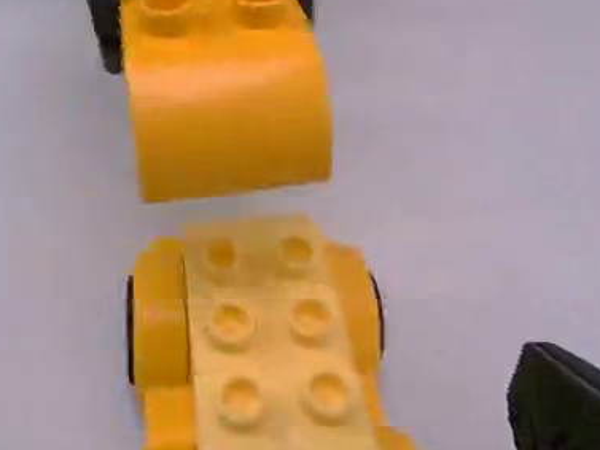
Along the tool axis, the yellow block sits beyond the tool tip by 2 centimeters.
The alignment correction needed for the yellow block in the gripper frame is 0 centimeters to the right and 4 centimeters up.
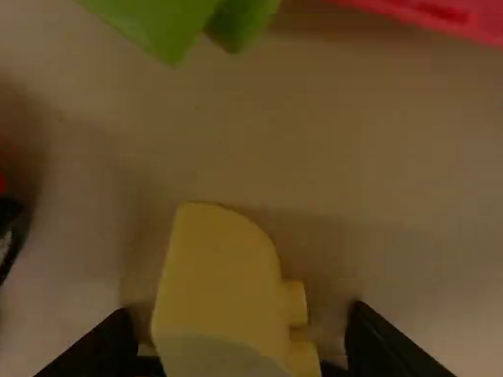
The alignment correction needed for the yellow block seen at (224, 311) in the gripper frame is 0 centimeters to the left and 3 centimeters up.
